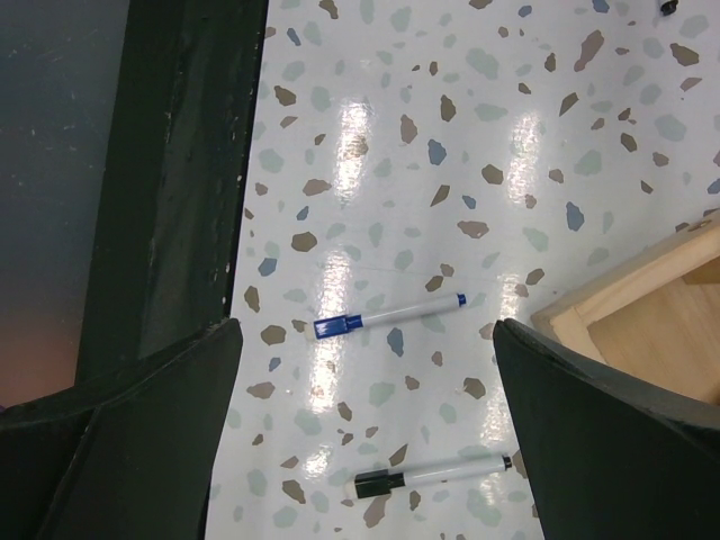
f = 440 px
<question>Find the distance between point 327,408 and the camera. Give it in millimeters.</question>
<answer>312 mm</answer>
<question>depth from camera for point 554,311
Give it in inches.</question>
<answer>10.2 in</answer>
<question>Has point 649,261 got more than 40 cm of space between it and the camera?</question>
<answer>no</answer>
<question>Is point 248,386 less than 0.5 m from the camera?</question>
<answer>yes</answer>
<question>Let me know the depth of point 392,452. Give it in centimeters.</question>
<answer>30.4 cm</answer>
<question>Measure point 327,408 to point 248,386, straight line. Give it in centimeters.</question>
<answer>6.1 cm</answer>
